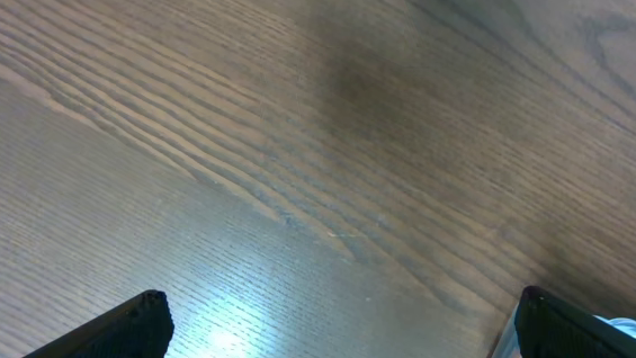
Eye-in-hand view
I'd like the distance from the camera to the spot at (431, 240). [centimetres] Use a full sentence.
In camera coordinates, the spot at (431, 240) has a depth of 28.3 centimetres.
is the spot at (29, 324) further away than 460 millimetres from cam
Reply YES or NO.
NO
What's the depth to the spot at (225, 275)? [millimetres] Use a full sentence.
The distance between the lens and the spot at (225, 275) is 284 millimetres.
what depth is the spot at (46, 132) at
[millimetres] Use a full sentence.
The distance from the camera to the spot at (46, 132) is 291 millimetres.
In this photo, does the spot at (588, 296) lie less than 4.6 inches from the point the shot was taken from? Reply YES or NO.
NO
